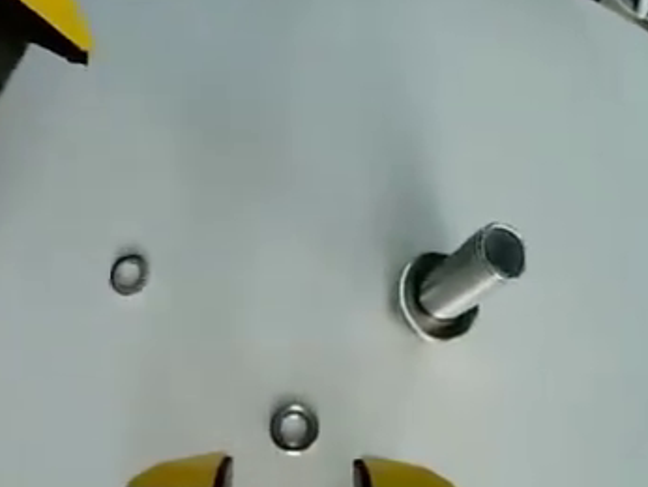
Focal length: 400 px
[INFO] camera depth of point (x=45, y=300) (cm): 15.1
[INFO] greater camera distance (point (x=250, y=2), point (x=77, y=486)): point (x=250, y=2)
[INFO] point (x=128, y=163) depth (cm): 18.2
[INFO] point (x=605, y=317) distance from viewpoint (cm): 17.9
[INFO] distance from camera to point (x=203, y=375) (cm): 14.7
[INFO] camera-to-point (x=283, y=235) distance (cm): 17.5
[INFO] Euclidean distance point (x=605, y=317) to point (x=128, y=163) (cm): 26.8
